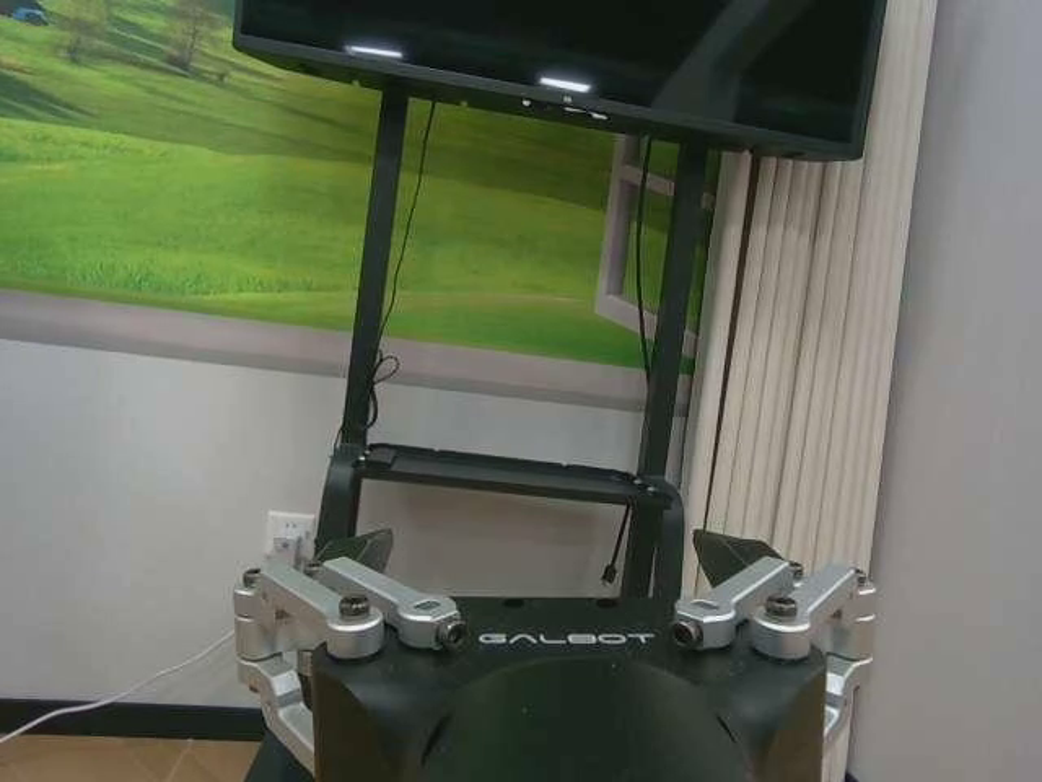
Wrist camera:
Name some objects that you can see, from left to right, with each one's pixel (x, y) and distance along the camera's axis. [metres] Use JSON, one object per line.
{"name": "green landscape mural", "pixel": [145, 158], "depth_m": 1.075}
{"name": "white wall socket", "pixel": [290, 536], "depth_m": 1.138}
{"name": "black tv stand", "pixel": [655, 541], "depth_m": 0.998}
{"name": "black flat screen tv", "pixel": [767, 77], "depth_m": 0.961}
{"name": "beige curtain", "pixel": [787, 422], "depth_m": 1.135}

